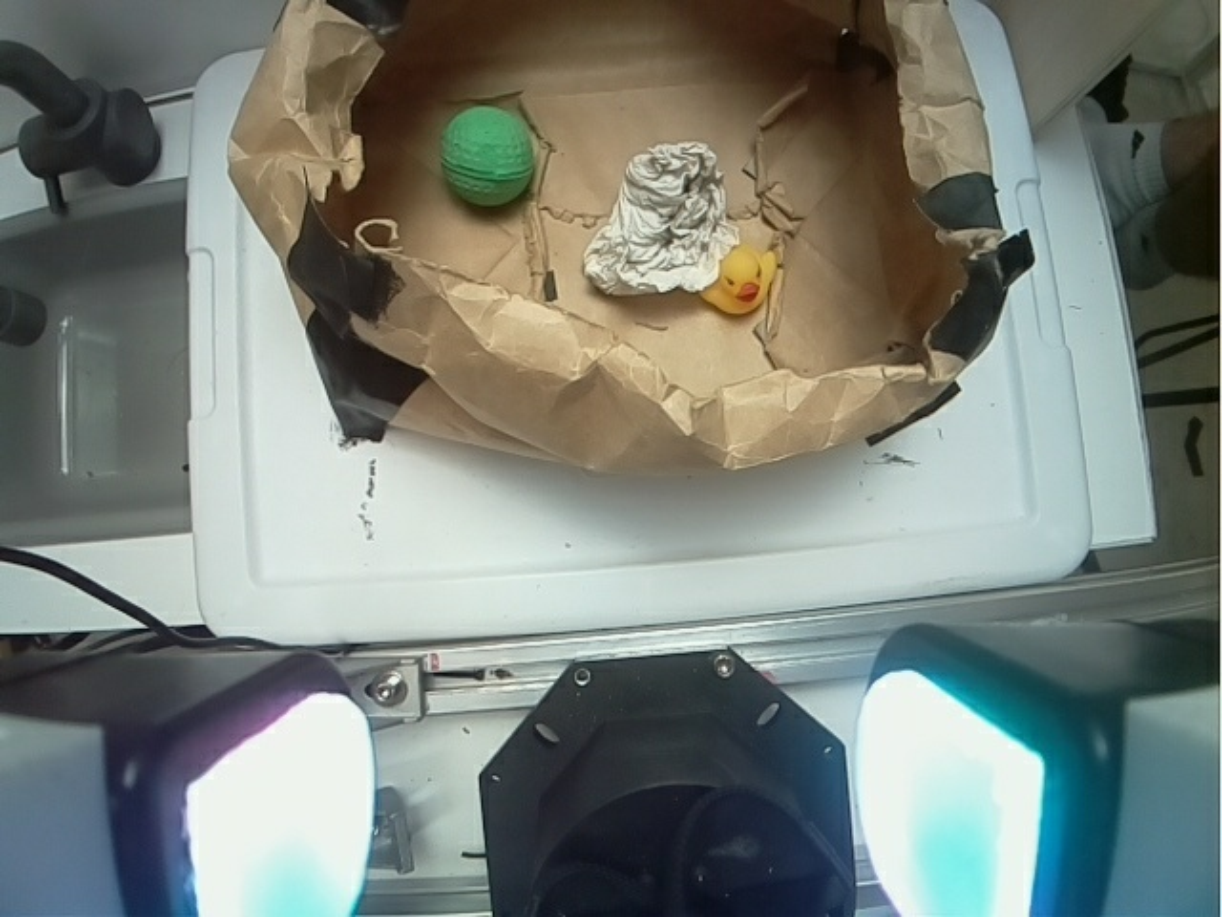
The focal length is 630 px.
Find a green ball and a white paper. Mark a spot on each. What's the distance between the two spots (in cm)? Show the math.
Green ball: pixel (487, 155), depth ≈ 25.9 cm
White paper: pixel (659, 218), depth ≈ 27.0 cm
Offset in the image plane ≈ 7.6 cm
Depth offset = 27.0 - 25.9 = 1.1 cm
Straight-line distance = √(offset in the image plane² + depth offset²) = √(7.6² + 1.1²) = 7.7 cm
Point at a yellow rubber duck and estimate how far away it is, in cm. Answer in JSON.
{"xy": [743, 281], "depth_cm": 26.9}
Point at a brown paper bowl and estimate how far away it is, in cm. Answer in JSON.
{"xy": [631, 392], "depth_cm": 16.7}
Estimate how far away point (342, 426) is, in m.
0.289
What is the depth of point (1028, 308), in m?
0.282
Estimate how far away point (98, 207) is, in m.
0.314
